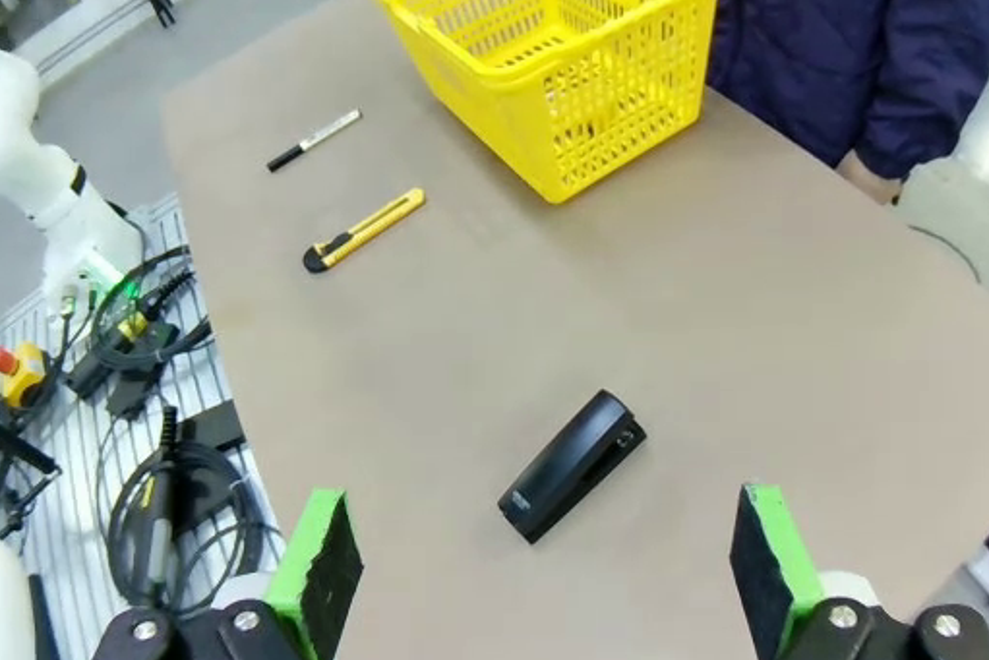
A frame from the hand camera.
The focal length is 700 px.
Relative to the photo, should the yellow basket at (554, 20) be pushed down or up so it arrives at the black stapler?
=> down
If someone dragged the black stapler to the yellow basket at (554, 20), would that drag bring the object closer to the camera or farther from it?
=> farther
